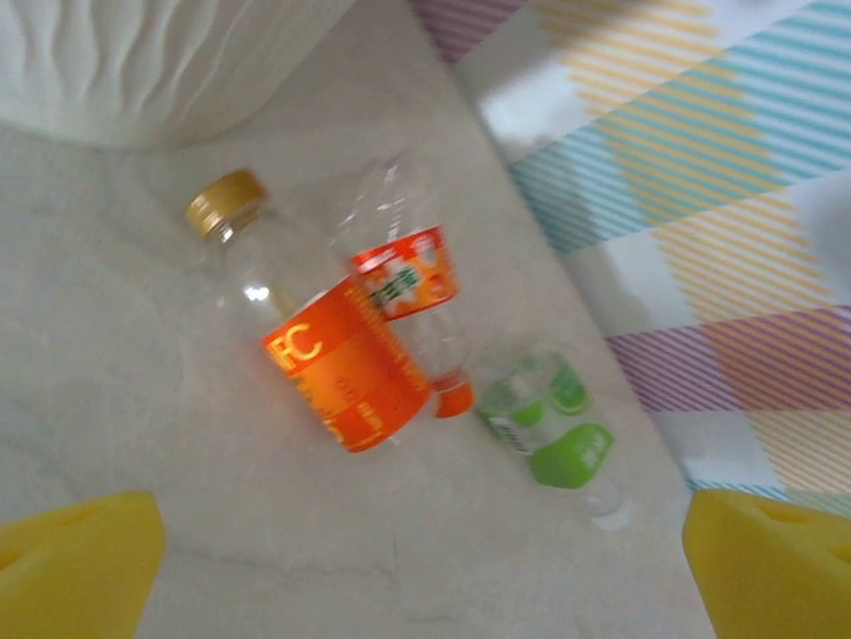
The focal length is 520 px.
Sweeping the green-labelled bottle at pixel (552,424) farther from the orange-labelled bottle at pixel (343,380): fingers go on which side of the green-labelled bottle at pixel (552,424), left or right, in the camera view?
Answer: left
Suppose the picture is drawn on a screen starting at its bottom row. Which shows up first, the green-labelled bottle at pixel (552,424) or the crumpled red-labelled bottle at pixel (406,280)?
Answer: the green-labelled bottle
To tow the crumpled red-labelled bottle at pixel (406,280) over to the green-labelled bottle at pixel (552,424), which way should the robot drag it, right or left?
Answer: right
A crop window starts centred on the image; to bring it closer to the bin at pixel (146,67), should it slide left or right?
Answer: left
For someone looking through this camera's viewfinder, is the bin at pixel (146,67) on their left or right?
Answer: left
